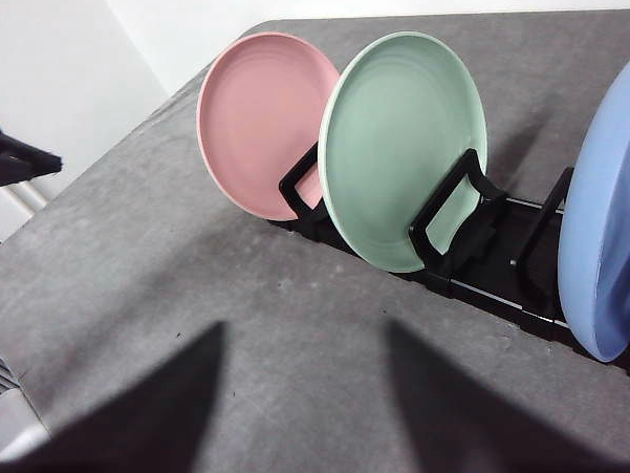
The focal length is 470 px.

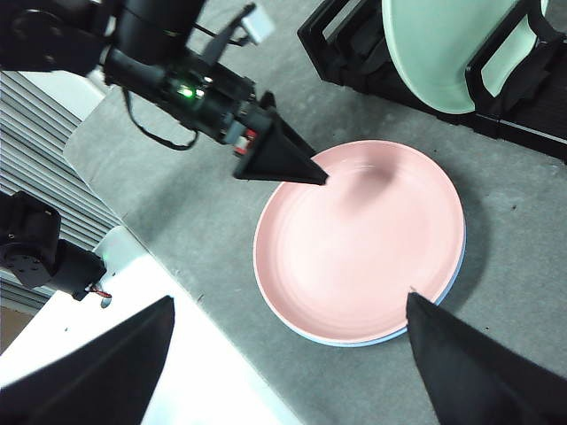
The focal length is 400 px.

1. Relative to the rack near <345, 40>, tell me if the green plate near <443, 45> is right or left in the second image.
right
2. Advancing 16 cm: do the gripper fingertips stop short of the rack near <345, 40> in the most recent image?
yes
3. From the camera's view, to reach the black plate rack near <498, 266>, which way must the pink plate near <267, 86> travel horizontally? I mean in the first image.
right
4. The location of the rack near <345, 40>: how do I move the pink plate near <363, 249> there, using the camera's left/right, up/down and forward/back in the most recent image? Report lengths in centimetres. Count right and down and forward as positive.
[-0.6, -23.5, +8.1]
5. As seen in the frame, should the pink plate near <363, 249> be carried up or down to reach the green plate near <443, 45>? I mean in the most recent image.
up
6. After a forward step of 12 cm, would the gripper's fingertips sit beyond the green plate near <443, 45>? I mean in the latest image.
no
